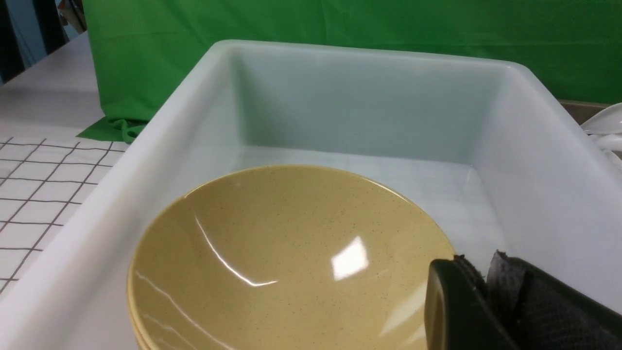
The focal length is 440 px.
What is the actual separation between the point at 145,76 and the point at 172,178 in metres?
0.304

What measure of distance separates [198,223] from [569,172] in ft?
1.098

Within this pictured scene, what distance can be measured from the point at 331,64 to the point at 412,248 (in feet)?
1.028

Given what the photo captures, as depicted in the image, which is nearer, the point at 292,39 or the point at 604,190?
the point at 604,190

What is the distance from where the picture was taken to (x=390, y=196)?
1.240 feet

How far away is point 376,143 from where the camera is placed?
638 mm

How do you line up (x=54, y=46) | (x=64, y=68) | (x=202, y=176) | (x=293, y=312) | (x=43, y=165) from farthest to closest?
(x=54, y=46), (x=64, y=68), (x=43, y=165), (x=202, y=176), (x=293, y=312)

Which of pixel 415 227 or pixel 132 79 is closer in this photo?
pixel 415 227

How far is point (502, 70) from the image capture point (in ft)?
1.854

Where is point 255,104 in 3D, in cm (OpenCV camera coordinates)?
(-8.0, -10.6, 61.6)

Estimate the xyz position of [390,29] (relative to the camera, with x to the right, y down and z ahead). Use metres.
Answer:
(0.104, -0.202, 0.587)

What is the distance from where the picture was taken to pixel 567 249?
0.398 metres

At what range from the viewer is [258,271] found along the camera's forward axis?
1.218ft

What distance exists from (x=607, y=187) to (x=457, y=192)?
0.775 feet

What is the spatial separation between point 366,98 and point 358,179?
238mm

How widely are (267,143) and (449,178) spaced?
0.867 ft

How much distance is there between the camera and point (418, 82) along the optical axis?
1.916 ft

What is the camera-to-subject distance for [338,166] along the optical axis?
2.035 feet

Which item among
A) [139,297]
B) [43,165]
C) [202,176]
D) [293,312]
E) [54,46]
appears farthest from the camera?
[54,46]

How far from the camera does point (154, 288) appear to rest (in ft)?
0.963

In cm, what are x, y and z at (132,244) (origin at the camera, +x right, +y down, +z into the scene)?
(-12.9, 4.6, 31.6)

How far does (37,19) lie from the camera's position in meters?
1.039

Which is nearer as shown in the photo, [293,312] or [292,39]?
[293,312]
